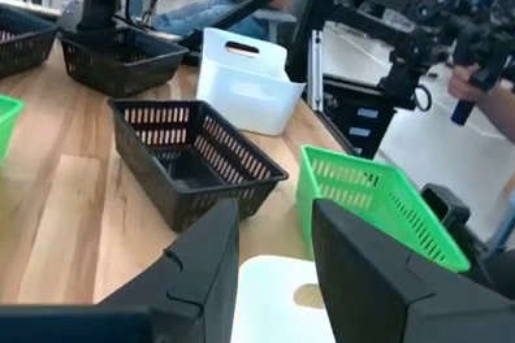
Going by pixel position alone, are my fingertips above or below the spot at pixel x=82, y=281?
In the image, the fingertips are above the spot at pixel x=82, y=281.

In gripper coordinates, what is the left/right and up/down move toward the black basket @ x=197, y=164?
Go 6.1 centimeters left and 12.1 centimeters down.

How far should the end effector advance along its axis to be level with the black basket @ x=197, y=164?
About 33.3 centimeters along the axis.

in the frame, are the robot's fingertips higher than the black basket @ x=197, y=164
No.

